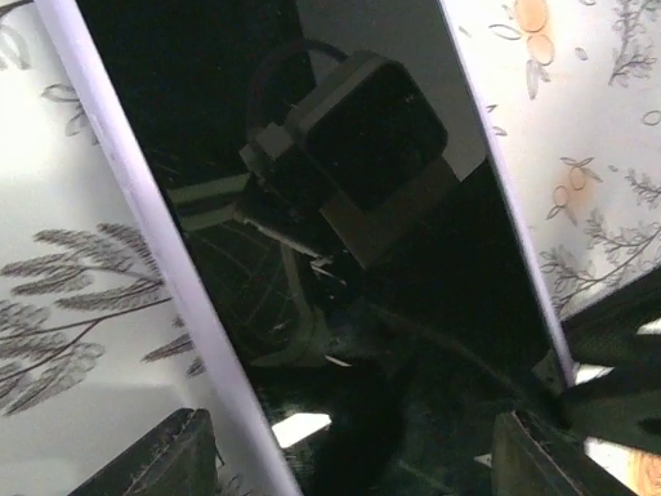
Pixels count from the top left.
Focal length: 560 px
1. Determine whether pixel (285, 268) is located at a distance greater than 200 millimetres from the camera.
no
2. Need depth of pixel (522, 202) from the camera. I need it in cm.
14 centimetres
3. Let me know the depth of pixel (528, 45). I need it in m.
0.14 metres
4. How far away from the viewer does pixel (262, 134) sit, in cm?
9 centimetres
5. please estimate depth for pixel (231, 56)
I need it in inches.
4 inches
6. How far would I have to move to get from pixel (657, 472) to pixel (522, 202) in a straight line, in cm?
10 centimetres
